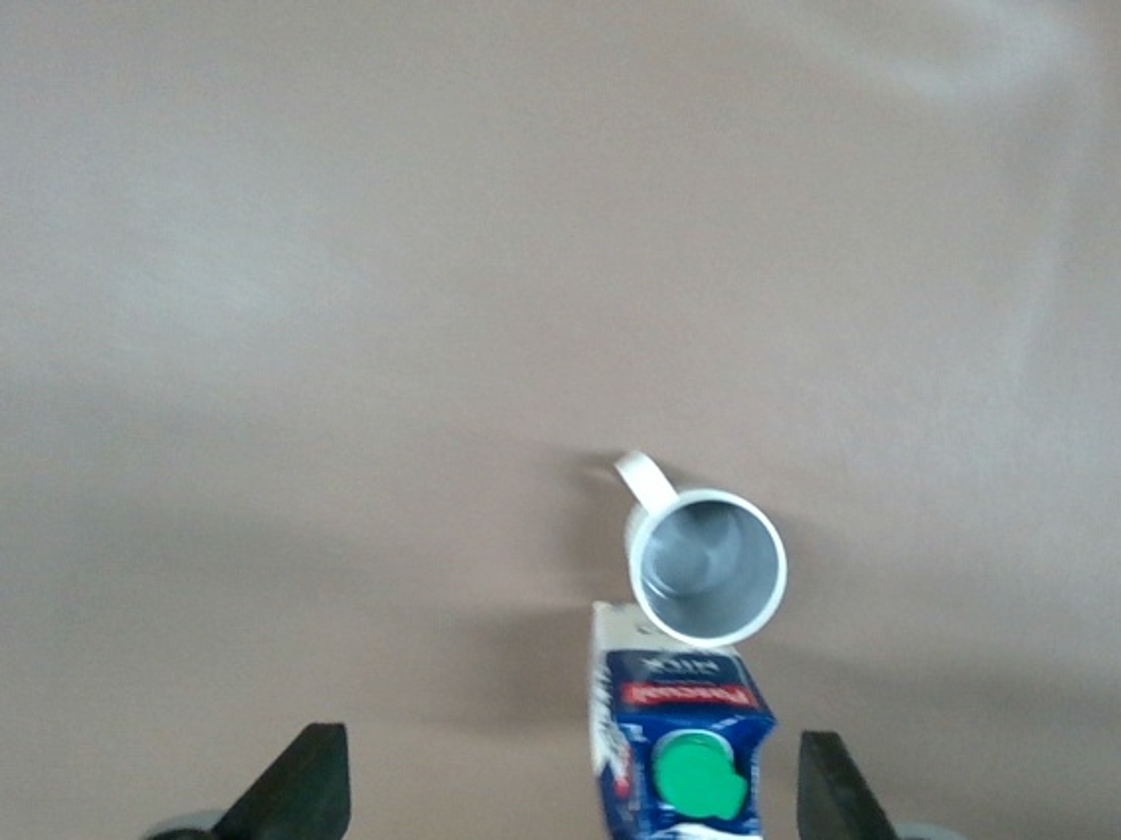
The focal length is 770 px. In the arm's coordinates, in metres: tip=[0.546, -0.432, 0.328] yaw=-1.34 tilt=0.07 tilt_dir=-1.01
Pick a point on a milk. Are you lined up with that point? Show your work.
Milk: pixel (679, 771)
Going straight down, the gripper lands at: (576, 545)
Error right in the picture ≈ 0.040 m
Error up in the picture ≈ -0.064 m
Picture right, in the arm's axes = (cos(yaw), sin(yaw)) = (cos(-1.34), sin(-1.34)) = (0.229, -0.973)
Picture up, in the arm's axes = (-sin(yaw), cos(yaw)) = (0.973, 0.229)
Move = error right × picture right + error up × picture up = 0.040 × (0.229, -0.973) + (-0.064) × (0.973, 0.229) = (-0.053, -0.054) m
Goal = tip + move = (0.546, -0.432) + (-0.053, -0.054) = (0.493, -0.486) m
Distance to move = √((-0.053)² + (-0.054)²) = 0.076 m
Lined up (within 0.02 m)? 0.076 ≥ 0.02, so no
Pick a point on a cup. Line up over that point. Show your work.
Cup: pixel (708, 570)
Going straight down, the gripper lands at: (576, 545)
Error right in the picture ≈ 0.086 m
Error up in the picture ≈ -0.018 m
Picture right, in the arm's axes = (cos(yaw), sin(yaw)) = (cos(-1.34), sin(-1.34)) = (0.229, -0.973)
Picture up, in the arm's axes = (-sin(yaw), cos(yaw)) = (0.973, 0.229)
Move = error right × picture right + error up × picture up = 0.086 × (0.229, -0.973) + (-0.018) × (0.973, 0.229) = (0.002, -0.088) m
Goal = tip + move = (0.546, -0.432) + (0.002, -0.088) = (0.548, -0.520) m
Distance to move = √(0.002² + (-0.088)²) = 0.088 m
Lined up already (within 0.02 m)? 0.088 ≥ 0.02, so no
